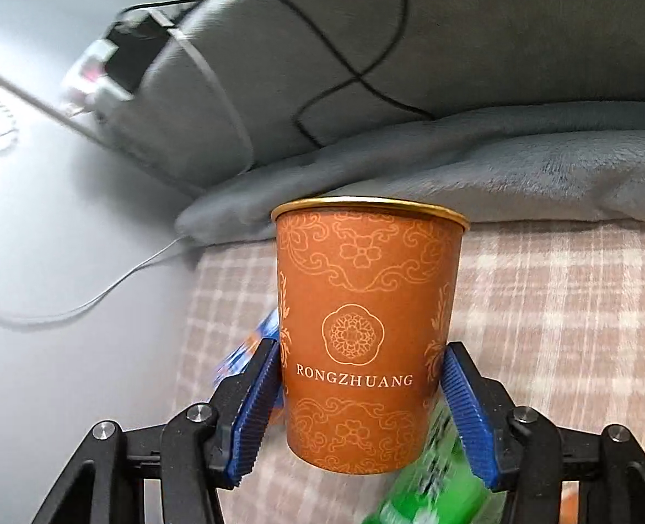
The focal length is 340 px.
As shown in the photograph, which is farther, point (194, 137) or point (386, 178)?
point (194, 137)

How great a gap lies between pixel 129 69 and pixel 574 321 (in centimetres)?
38.5

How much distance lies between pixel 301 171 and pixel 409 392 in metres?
0.221

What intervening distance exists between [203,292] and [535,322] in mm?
367

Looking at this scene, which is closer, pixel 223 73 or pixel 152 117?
pixel 223 73

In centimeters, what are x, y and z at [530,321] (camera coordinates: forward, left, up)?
(17.3, -12.3, -3.6)

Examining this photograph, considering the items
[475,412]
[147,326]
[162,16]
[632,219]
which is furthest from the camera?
[147,326]

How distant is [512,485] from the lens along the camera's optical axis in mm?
56

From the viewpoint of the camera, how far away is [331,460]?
0.095 m

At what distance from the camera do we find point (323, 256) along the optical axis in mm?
93

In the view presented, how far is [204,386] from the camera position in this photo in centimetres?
35.0

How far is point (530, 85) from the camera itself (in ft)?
0.486

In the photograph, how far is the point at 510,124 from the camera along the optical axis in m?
0.169

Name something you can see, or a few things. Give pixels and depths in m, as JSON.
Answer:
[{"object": "orange paper cup", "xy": [367, 332], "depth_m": 0.092}]

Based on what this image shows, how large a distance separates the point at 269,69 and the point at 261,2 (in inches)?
2.19

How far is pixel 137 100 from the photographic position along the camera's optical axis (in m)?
0.261

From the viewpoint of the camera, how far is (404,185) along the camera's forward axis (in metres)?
0.220

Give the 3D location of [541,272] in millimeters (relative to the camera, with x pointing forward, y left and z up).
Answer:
(178, -133, -6)
